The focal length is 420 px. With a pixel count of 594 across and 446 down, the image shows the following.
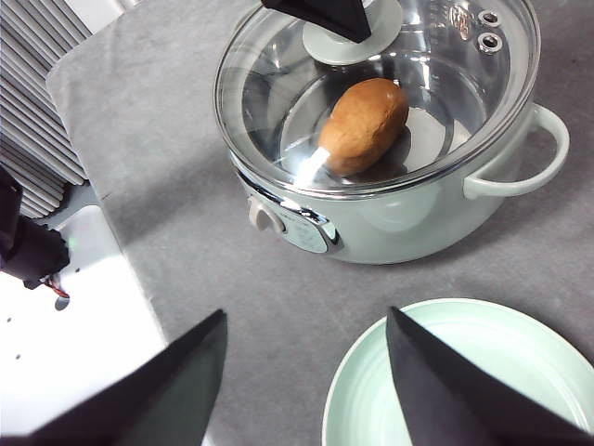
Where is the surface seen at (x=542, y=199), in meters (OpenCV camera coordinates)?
(0.210, -0.020, 0.373)

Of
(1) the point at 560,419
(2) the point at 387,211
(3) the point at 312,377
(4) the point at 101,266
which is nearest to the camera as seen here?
(1) the point at 560,419

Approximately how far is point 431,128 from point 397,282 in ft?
0.478

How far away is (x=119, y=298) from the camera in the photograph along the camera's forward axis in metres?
0.448

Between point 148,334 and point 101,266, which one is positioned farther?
point 101,266

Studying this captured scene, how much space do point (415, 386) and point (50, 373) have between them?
45.3 cm

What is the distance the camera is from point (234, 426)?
0.358m

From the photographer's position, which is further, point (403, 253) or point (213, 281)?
point (213, 281)

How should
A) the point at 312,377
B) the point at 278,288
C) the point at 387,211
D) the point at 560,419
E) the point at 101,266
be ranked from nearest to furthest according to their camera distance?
the point at 560,419
the point at 387,211
the point at 312,377
the point at 278,288
the point at 101,266

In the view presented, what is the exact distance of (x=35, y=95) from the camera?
4.407 ft

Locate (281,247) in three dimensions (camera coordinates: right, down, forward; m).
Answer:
(-0.024, 0.026, 0.423)

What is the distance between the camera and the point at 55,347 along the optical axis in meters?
0.443

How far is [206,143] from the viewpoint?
20.33 inches

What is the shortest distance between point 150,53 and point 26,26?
0.874 metres

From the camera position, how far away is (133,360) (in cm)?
41.2

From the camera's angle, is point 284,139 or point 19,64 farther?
point 19,64

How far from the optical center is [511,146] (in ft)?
0.895

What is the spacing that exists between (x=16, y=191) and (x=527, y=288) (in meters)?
0.498

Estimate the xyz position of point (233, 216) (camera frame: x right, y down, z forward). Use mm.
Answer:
(-78, -6, 457)

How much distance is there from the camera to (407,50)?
395 millimetres

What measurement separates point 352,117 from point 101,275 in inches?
12.87

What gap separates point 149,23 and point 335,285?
1.763 feet

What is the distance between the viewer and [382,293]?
374 millimetres
